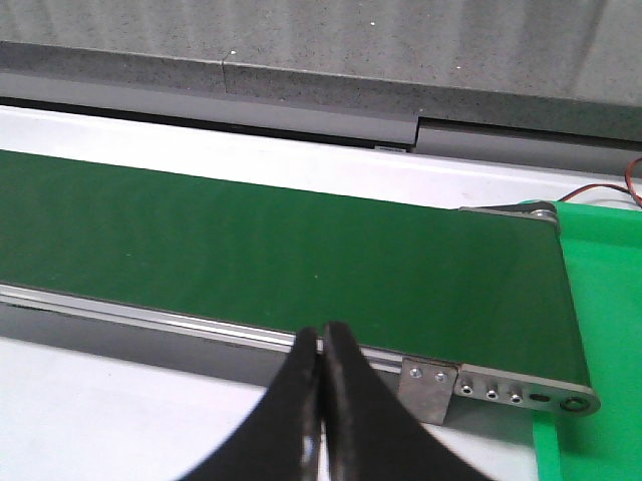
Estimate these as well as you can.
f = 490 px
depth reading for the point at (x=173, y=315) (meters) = 0.330
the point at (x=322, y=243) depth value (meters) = 0.379
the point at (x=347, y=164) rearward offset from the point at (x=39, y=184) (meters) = 0.139
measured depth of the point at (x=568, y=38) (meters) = 0.613
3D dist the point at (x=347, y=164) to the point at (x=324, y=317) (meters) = 0.278
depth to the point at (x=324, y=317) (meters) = 0.327
